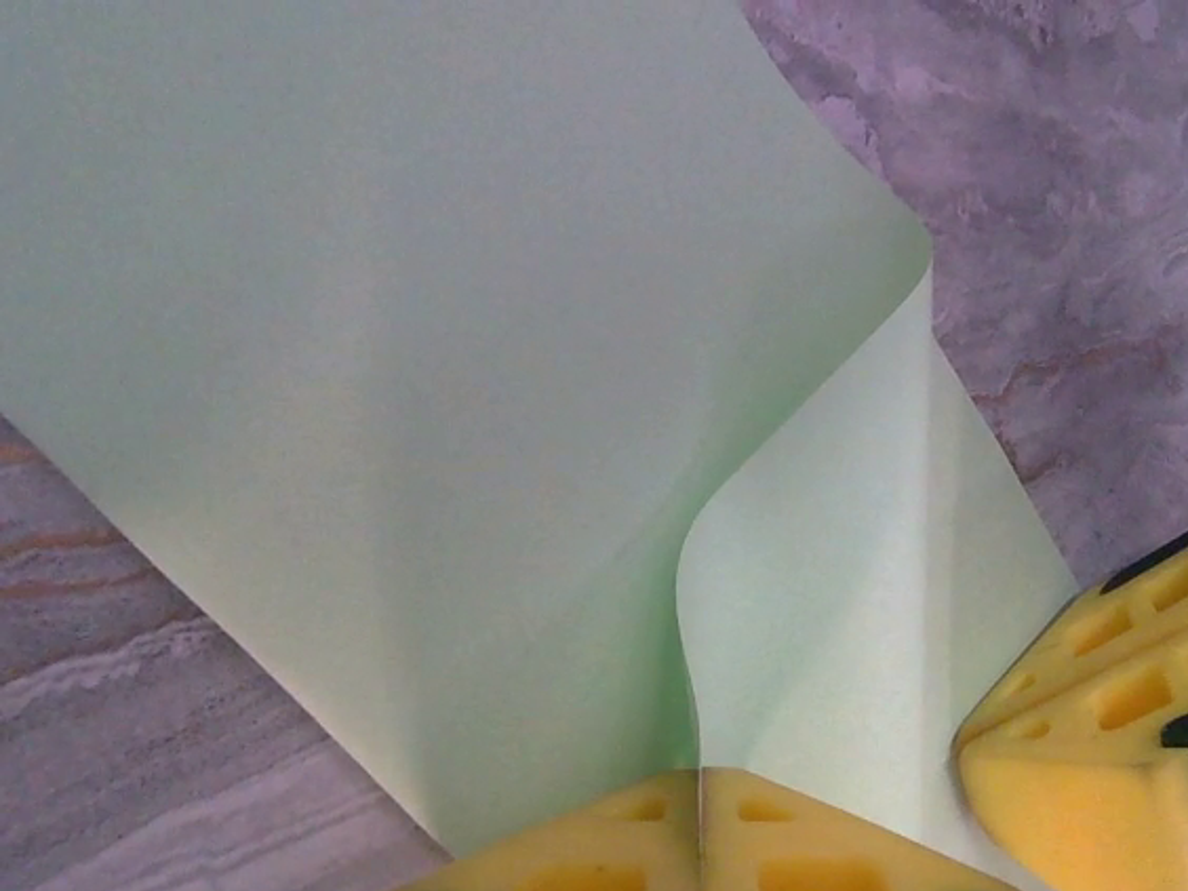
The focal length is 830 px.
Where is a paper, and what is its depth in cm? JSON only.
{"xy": [409, 310], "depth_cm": 8.6}
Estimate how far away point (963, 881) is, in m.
0.07
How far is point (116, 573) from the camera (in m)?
0.07
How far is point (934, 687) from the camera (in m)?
0.12
